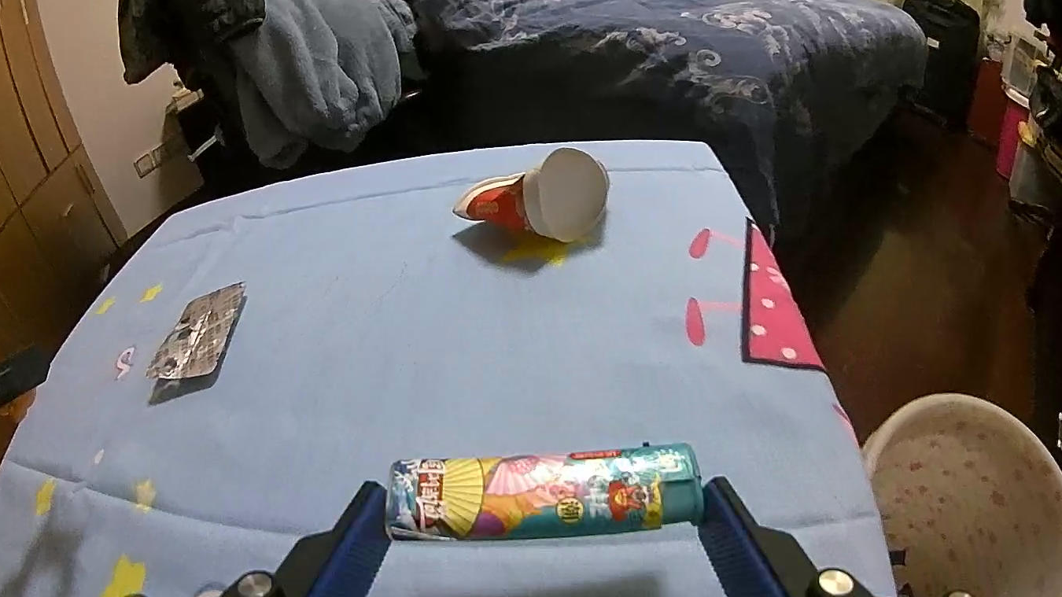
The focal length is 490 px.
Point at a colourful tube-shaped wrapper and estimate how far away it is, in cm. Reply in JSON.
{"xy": [644, 487], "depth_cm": 11.2}
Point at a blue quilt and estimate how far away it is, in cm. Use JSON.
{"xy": [566, 39], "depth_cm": 56.1}
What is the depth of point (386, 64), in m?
0.68
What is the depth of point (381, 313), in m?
0.24
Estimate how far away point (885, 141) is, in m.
1.50
